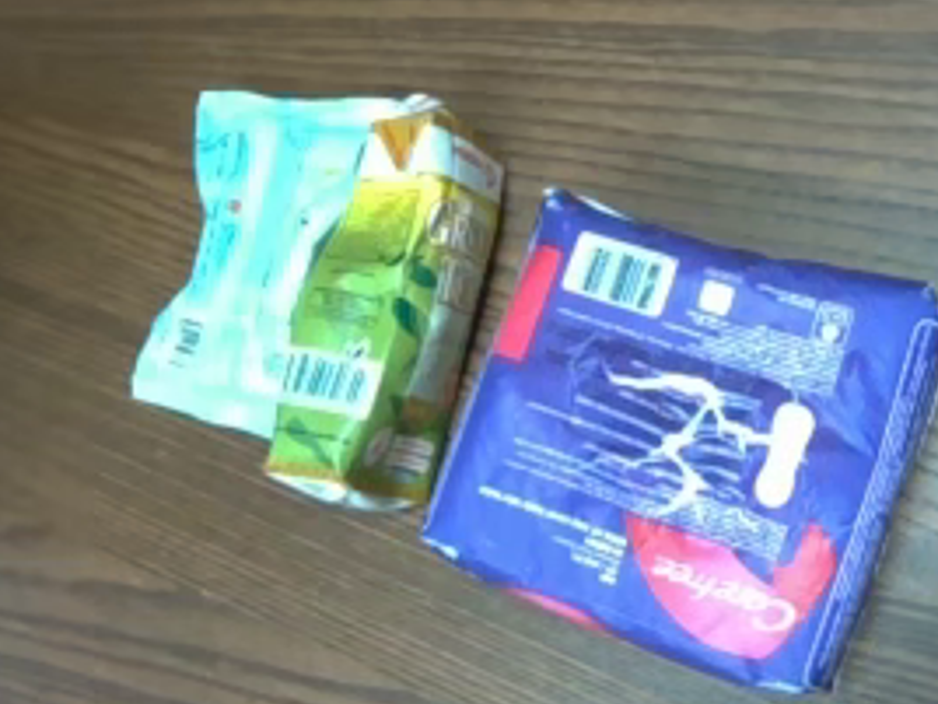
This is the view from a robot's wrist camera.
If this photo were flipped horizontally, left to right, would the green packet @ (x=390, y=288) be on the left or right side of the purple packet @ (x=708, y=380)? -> Right
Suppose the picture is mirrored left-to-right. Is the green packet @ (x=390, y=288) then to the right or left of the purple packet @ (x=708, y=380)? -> Right
